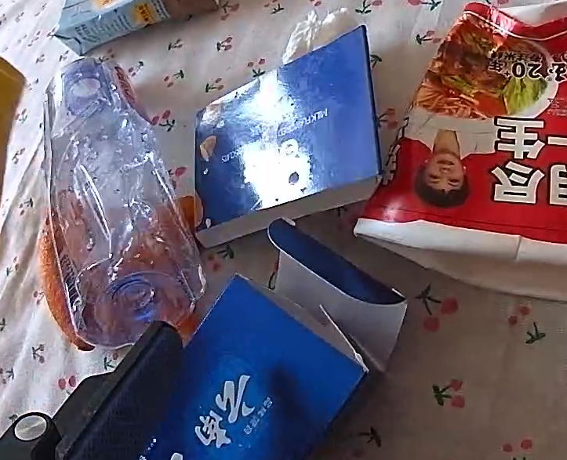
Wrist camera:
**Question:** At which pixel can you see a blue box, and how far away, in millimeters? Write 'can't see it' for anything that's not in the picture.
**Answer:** (238, 454), 138 mm

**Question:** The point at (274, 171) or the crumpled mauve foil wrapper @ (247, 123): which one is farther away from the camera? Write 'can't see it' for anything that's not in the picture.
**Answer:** can't see it

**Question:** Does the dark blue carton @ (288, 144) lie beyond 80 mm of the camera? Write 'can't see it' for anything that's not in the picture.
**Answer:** yes

